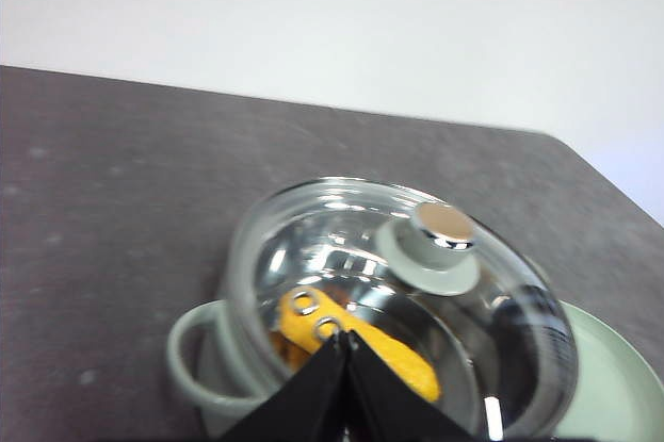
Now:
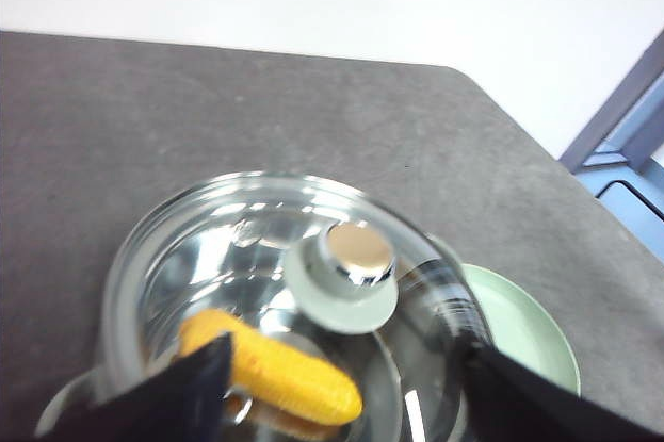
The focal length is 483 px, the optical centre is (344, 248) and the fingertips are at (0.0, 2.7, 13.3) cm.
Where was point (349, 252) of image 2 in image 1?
[436, 226]
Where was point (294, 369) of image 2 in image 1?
[377, 343]
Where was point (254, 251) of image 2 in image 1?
[349, 253]
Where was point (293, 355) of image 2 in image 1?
[376, 332]
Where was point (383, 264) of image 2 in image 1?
[465, 239]
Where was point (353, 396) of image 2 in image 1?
[430, 379]
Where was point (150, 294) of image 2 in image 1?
[263, 268]
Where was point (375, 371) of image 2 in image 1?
[452, 364]
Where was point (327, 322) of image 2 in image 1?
[414, 283]
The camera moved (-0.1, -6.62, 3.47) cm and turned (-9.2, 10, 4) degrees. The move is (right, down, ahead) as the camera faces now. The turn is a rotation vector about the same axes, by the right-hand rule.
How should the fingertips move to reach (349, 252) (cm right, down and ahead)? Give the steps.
Same point in image 1: (436, 226)
Lens distortion: small
Corrected for the turn = (436, 226) rotated by (9.2, -10, -4) degrees = (347, 144)
Shift in y = 144 - 252 = -108 px
Pixels from centre = 144 - 248 = -104 px
Depth = (focal length × move down - pixels from centre × move ahead) / shift = (483 × (-6.62) - (-104) × 3.47) / (-108) = (-3197.46 - (-360.88)) / (-108) = -2836.58 / (-108) = 26.3 cm
Right of the camera = (x - centre x) × depth / focal length = (349 - 344) × 26.3 / 483 = 0.3 cm
Down from the camera = (y - centre y) × depth / focal length = (252 - 248) × 26.3 / 483 = 0.2 cm
Offset = (right, down, depth) - fingertips = (0.3, 0.2, 26.3) - (0.0, 2.7, 13.3) = (0.3, -2.5, 13.0) cm
Between the fingers? no
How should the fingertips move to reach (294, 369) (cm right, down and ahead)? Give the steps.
Same point in image 1: (377, 343)
Lens distortion: small
Corrected for the turn = (377, 343) rotated by (9.2, -10, -4) degrees = (296, 265)
Shift in y = 265 - 369 = -104 px
Pixels from centre = 265 - 248 = 17 px
Depth = (focal length × move down - pixels from centre × move ahead) / shift = (483 × (-6.62) - 17 × 3.47) / (-104) = (-3197.46 - 58.99) / (-104) = -3256.45 / (-104) = 31.3 cm
Right of the camera = (x - centre x) × depth / focal length = (294 - 344) × 31.3 / 483 = -3.2 cm
Down from the camera = (y - centre y) × depth / focal length = (369 - 248) × 31.3 / 483 = 7.8 cm
Offset = (right, down, depth) - fingertips = (-3.2, 7.8, 31.3) - (0.0, 2.7, 13.3) = (-3.2, 5.1, 18.0) cm
Between the fingers? no
